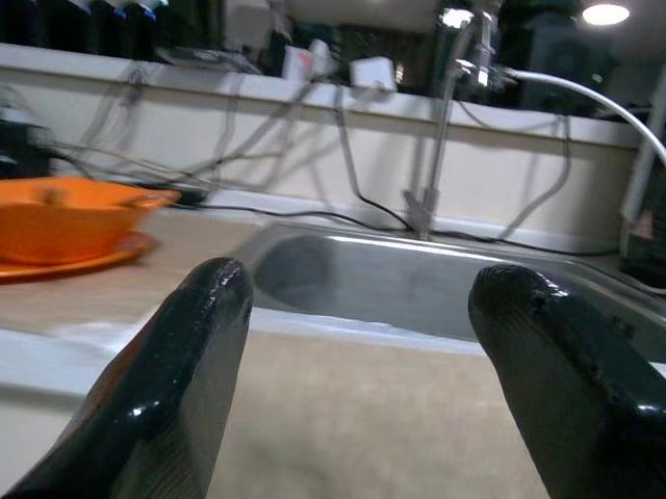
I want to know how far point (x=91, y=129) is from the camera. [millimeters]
around 774 millimeters
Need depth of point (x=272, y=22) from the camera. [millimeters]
around 762 millimeters
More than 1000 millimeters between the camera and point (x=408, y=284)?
no
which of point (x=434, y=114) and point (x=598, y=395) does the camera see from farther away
point (x=434, y=114)
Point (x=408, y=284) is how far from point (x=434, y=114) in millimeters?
around 291 millimeters
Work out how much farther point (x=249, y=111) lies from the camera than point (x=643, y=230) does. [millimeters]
around 129 millimeters
